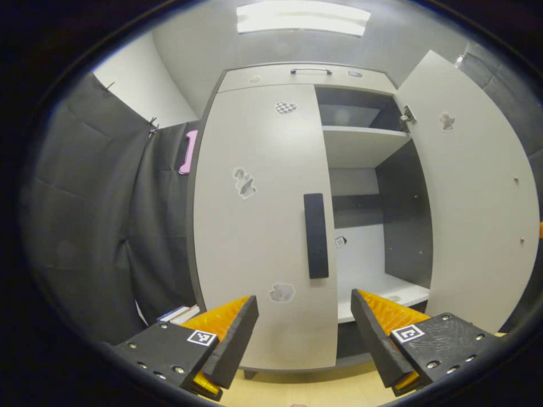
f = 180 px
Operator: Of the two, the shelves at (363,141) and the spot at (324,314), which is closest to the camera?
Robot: The spot at (324,314) is nearer the lens.
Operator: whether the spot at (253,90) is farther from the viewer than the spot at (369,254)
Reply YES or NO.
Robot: NO
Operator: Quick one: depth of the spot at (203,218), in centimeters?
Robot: 33.5 cm or so.
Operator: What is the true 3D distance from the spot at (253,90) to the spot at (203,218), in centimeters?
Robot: 38.9 cm or so.
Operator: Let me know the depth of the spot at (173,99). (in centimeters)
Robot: Its depth is about 168.3 cm.
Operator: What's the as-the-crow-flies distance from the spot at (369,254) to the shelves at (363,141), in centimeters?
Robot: Around 46.2 cm.
